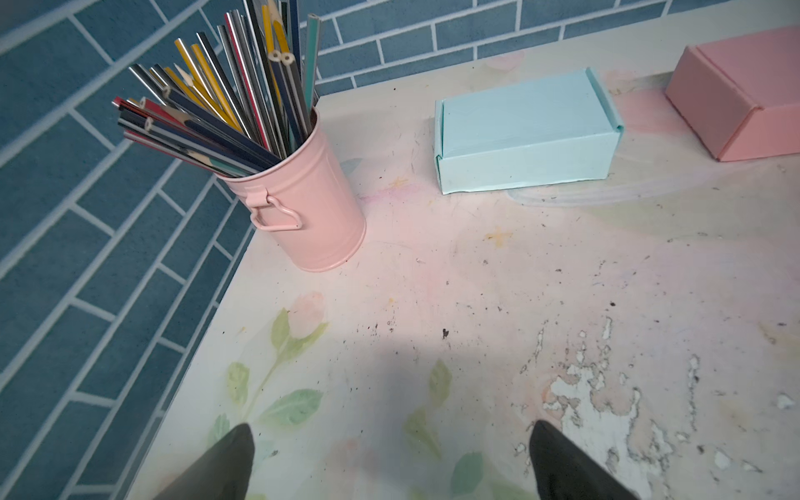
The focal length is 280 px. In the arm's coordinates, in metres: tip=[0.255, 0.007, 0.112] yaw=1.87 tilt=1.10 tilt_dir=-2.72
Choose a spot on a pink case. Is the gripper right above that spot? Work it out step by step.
Pink case: at (298, 198)
Spot straight below the gripper: (429, 461)
Offset right in the image ≈ -0.078 m
Offset up in the image ≈ 0.163 m
Image right, in the arm's axes = (cos(yaw), sin(yaw)) = (cos(1.87), sin(1.87)) = (-0.295, 0.956)
Image up, in the arm's axes = (-sin(yaw), cos(yaw)) = (-0.956, -0.295)
Move = offset right × image right + offset up × image up = -0.078 × (-0.295, 0.956) + 0.163 × (-0.956, -0.295) = (-0.133, -0.123) m
Target = tip + move = (0.255, 0.007) + (-0.133, -0.123) = (0.122, -0.116) m
Distance to move = √((-0.133)² + (-0.123)²) = 0.181 m
Lined up (within 0.02 m)? 0.181 ≥ 0.02, so no
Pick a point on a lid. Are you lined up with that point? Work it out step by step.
Lid: at (546, 110)
Spot straight below the gripper: (429, 461)
Offset right in the image ≈ 0.143 m
Offset up in the image ≈ 0.257 m
Image right, in the arm's axes = (cos(yaw), sin(yaw)) = (cos(1.87), sin(1.87)) = (-0.295, 0.956)
Image up, in the arm's axes = (-sin(yaw), cos(yaw)) = (-0.956, -0.295)
Move = offset right × image right + offset up × image up = 0.143 × (-0.295, 0.956) + 0.257 × (-0.956, -0.295) = (-0.288, 0.061) m
Target = tip + move = (0.255, 0.007) + (-0.288, 0.061) = (-0.033, 0.068) m
Distance to move = √((-0.288)² + 0.061²) = 0.294 m
Lined up (within 0.02 m)? 0.294 ≥ 0.02, so no
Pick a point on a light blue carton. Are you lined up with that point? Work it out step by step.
Light blue carton: at (534, 132)
Spot straight below the gripper: (429, 461)
Offset right in the image ≈ 0.125 m
Offset up in the image ≈ 0.230 m
Image right, in the arm's axes = (cos(yaw), sin(yaw)) = (cos(1.87), sin(1.87)) = (-0.295, 0.956)
Image up, in the arm's axes = (-sin(yaw), cos(yaw)) = (-0.956, -0.295)
Move = offset right × image right + offset up × image up = 0.125 × (-0.295, 0.956) + 0.230 × (-0.956, -0.295) = (-0.257, 0.052) m
Target = tip + move = (0.255, 0.007) + (-0.257, 0.052) = (-0.002, 0.059) m
Distance to move = √((-0.257)² + 0.052²) = 0.262 m
Lined up (within 0.02 m)? 0.262 ≥ 0.02, so no
